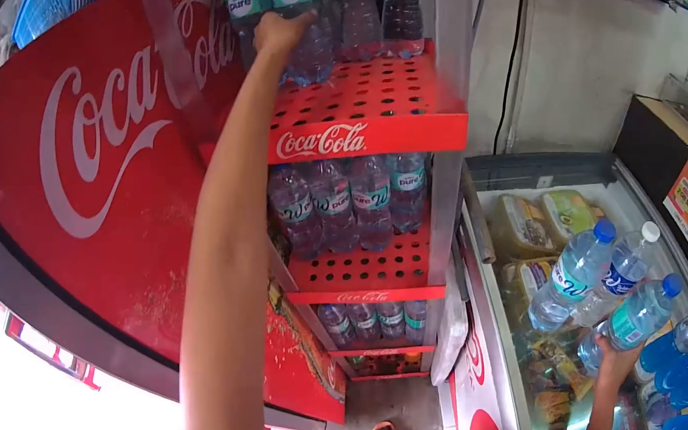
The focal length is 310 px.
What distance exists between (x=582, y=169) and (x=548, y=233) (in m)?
0.29

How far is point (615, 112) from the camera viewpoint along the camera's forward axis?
65.0cm

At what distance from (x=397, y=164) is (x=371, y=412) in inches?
43.97

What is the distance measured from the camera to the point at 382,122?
1.209ft

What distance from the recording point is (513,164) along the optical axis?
0.84 metres

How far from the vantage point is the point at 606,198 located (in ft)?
2.56

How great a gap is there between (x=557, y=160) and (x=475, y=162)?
275mm

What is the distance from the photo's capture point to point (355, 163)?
1.861ft

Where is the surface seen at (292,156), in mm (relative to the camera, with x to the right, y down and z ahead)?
(-64, -72, 374)

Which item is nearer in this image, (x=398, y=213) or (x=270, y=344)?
(x=270, y=344)

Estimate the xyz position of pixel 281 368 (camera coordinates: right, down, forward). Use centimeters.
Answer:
(-15.1, 34.1, 62.8)

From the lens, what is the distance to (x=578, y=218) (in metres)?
0.74

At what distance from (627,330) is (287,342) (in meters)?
0.69

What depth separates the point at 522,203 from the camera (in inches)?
32.36

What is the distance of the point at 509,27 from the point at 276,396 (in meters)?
0.95

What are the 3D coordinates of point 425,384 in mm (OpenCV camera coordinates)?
(338, 737, 1171)

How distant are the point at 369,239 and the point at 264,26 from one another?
528 millimetres

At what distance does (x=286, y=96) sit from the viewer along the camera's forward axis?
47.3 centimetres

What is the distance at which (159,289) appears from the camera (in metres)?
0.32
